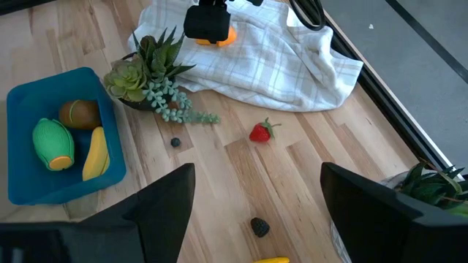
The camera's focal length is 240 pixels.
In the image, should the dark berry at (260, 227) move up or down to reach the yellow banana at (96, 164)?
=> up
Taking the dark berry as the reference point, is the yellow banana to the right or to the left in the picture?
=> left
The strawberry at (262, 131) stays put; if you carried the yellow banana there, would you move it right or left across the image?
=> right
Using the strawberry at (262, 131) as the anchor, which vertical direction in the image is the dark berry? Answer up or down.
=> down
